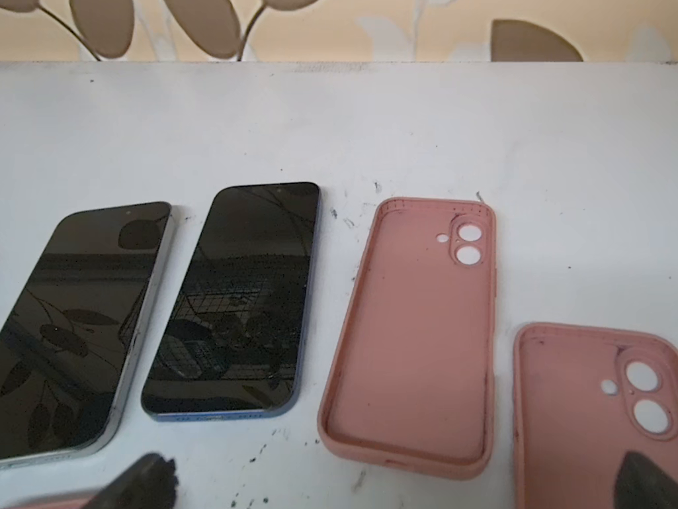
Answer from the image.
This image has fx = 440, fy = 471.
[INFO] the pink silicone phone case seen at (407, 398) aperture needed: 74 mm
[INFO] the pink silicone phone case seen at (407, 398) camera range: 200 mm
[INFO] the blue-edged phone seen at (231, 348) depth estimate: 215 mm
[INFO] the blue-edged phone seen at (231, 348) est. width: 71 mm
